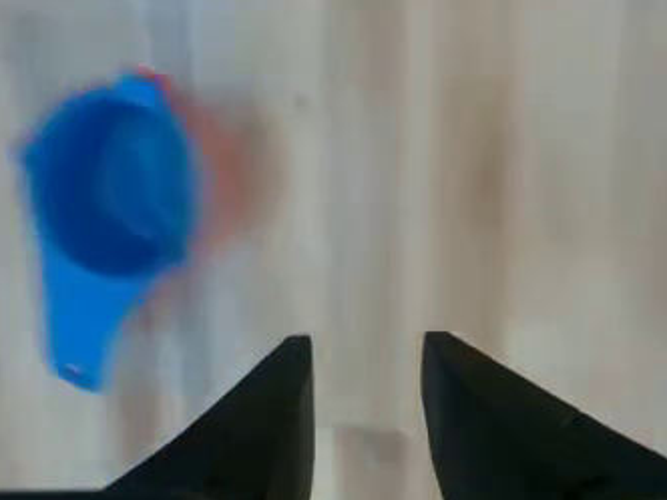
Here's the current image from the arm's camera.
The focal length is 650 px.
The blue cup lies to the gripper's left.
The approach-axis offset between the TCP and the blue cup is 19 cm.
